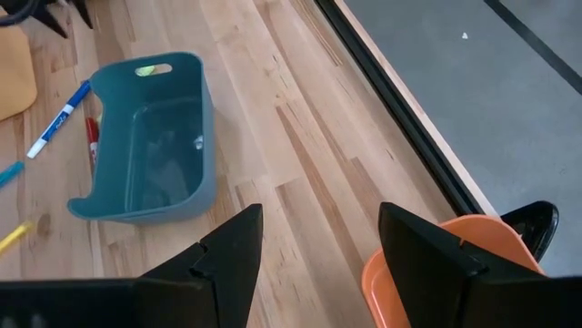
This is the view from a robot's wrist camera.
The glossy teal plastic bin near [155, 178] closer than 16 centimeters to the fingertips?

No.

